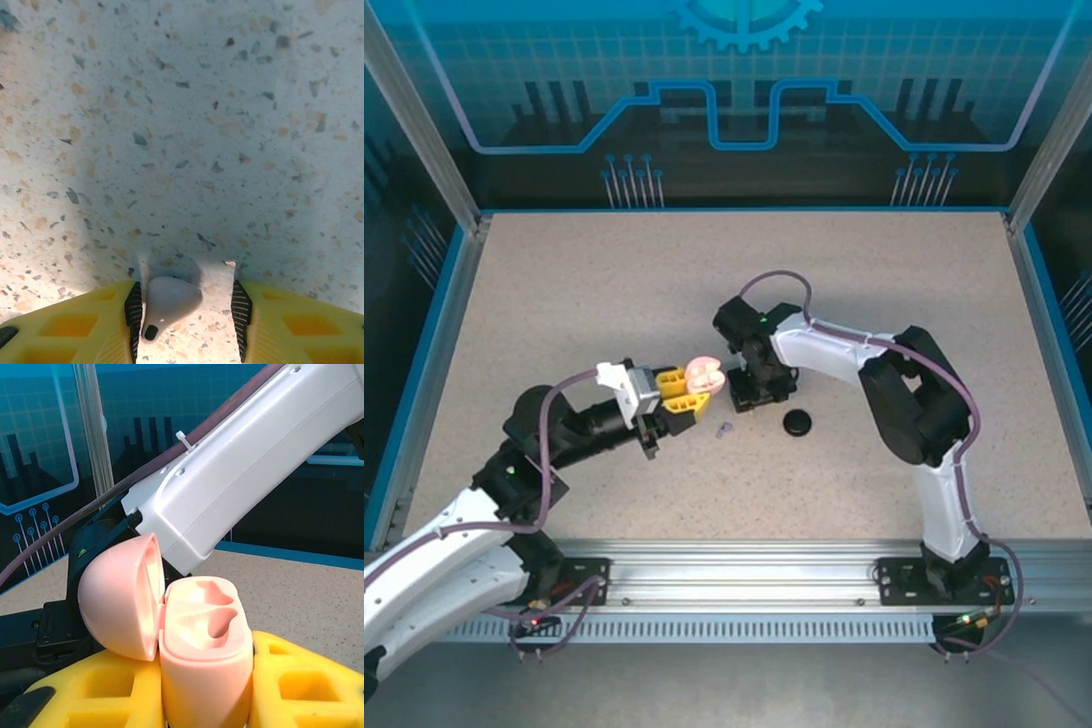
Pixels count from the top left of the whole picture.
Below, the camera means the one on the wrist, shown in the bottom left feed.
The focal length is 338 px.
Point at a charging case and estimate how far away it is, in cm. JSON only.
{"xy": [206, 663], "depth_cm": 6.2}
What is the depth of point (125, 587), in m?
0.07
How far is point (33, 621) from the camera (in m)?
0.22
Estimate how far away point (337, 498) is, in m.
0.70
